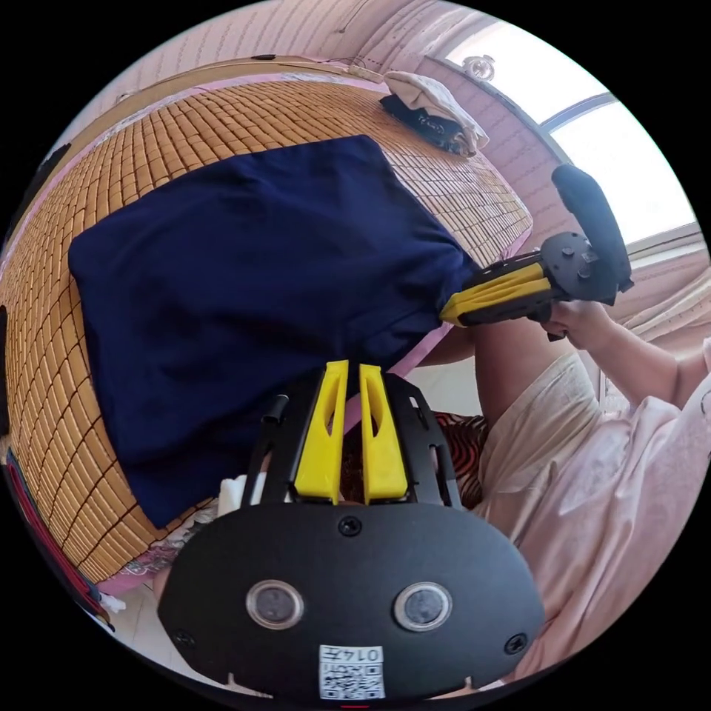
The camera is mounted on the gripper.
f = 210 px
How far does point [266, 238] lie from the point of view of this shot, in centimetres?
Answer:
Depth: 17.0 centimetres.
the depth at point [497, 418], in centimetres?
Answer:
28.0 centimetres.
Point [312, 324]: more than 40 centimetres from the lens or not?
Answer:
No
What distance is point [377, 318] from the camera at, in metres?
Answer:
Close to 0.203 metres.
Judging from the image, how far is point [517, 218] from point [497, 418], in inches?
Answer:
They're about 28.9 inches apart.
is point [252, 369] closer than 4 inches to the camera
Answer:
No
